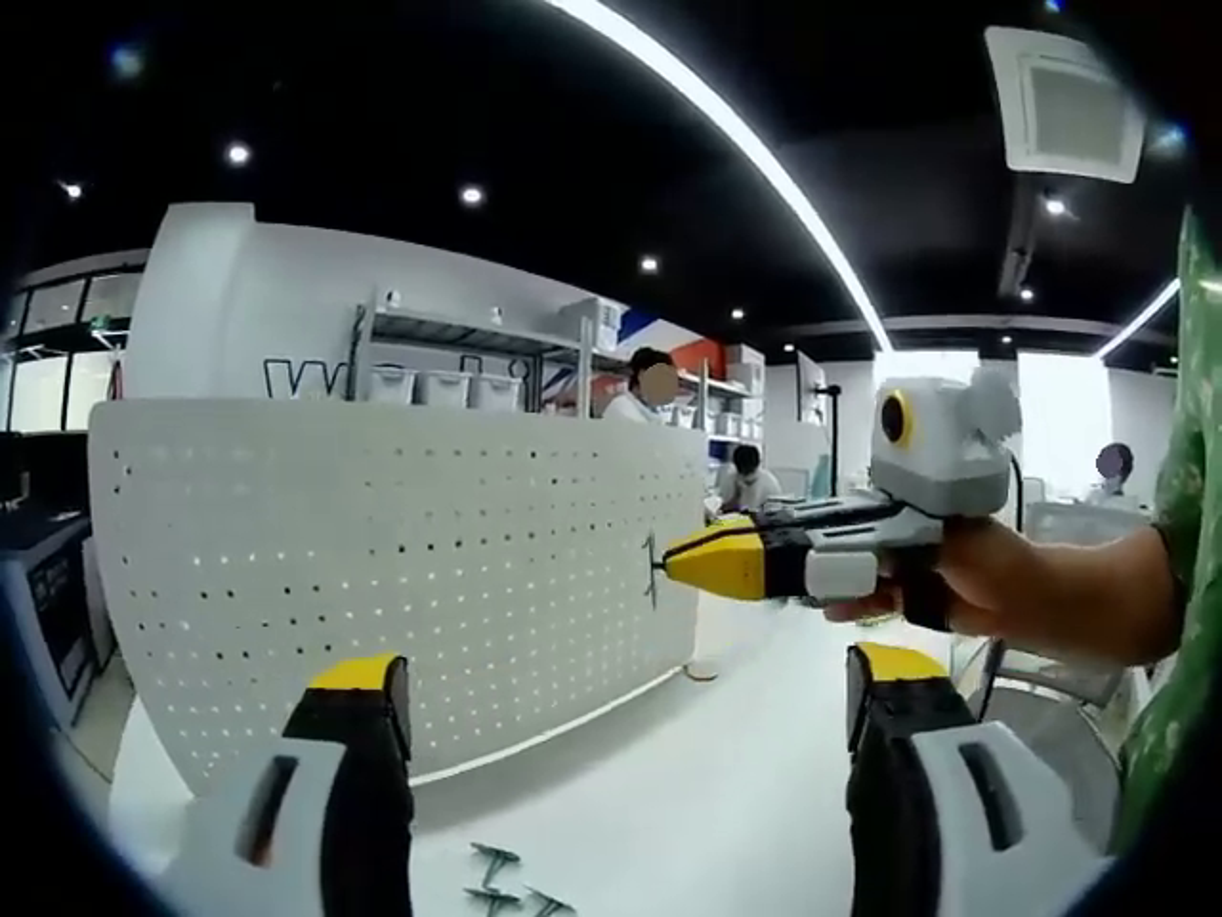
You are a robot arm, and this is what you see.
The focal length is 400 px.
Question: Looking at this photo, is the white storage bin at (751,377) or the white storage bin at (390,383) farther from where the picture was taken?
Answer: white storage bin at (751,377)

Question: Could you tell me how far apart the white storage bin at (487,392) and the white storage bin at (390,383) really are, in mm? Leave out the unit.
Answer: 592

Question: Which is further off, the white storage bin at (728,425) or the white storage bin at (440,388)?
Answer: white storage bin at (728,425)

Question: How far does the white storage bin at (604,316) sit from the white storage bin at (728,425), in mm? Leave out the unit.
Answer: 1926

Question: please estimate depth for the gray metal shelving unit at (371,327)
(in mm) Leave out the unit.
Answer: 1934

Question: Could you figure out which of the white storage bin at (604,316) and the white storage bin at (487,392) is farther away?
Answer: white storage bin at (604,316)

